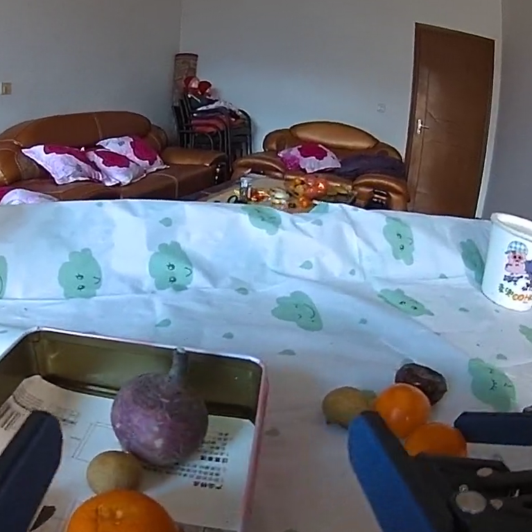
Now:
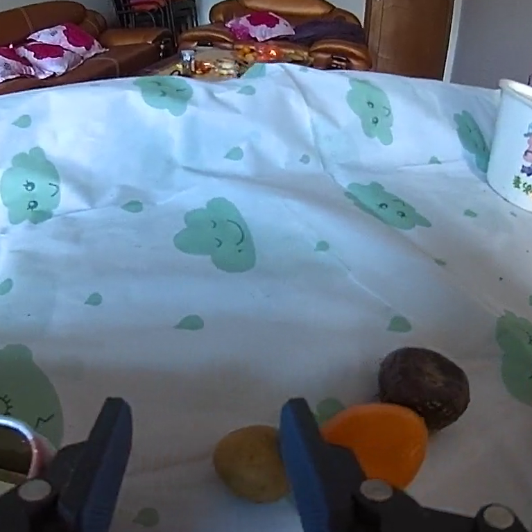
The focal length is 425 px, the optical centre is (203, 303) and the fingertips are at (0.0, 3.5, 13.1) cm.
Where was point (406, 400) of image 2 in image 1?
[412, 383]
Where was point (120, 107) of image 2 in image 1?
[234, 224]
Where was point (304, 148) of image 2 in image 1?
[352, 264]
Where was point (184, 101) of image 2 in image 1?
[276, 226]
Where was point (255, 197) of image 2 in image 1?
[320, 292]
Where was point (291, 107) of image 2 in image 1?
[345, 236]
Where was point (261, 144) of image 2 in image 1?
[324, 260]
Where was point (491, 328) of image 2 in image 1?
[465, 365]
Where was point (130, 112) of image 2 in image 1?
[240, 228]
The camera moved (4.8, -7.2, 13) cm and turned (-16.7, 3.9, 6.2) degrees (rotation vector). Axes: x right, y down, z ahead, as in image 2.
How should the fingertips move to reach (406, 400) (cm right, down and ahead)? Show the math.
Same point in image 1: (412, 383)
Lens distortion: noticeable, but triangulation still works here
Without the rotation = (412, 383) rotated by (16.7, -3.9, -6.2) degrees = (377, 237)
Parallax in y = 237 - 400 = -163 px
Pixels from centre = 237 - 303 = -66 px
Depth = (focal length * move down - pixels from centre * move ahead) / parallax = (425 * (-7.2) - (-66) * 13) / (-163) = (-3060 - (-858)) / (-163) = -2202 / (-163) = 13.5 cm
Right of the camera ~ 7.2 cm
Down from the camera ~ 3.4 cm
From the fingertips = (right, down, depth) - fingertips = (7.2, 3.4, 13.5) - (0.0, 3.5, 13.1) = (7.2, -0.1, 0.4) cm
Between the fingers? no
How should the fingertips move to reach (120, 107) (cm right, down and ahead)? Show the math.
Same point in image 1: (234, 224)
Lens distortion: too large to triangulate
Depth by eye ~ 28.2 cm
Right of the camera ~ -6.0 cm
Down from the camera ~ -14.2 cm
From the fingertips = (right, down, depth) - fingertips = (-6.0, -14.2, 28.2) - (0.0, 3.5, 13.1) = (-6.0, -17.7, 15.1) cm
Between the fingers? no
